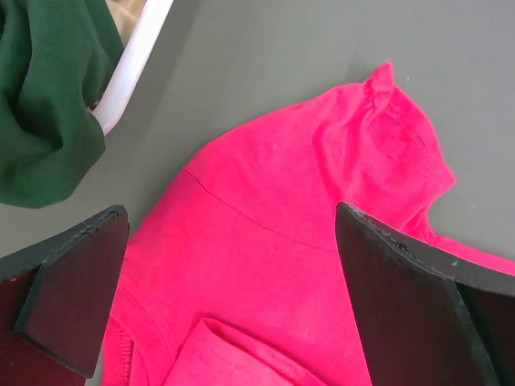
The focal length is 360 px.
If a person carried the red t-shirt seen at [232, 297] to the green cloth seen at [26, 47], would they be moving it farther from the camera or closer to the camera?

closer

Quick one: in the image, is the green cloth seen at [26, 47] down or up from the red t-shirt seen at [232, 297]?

up

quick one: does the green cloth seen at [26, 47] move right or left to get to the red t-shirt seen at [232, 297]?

right

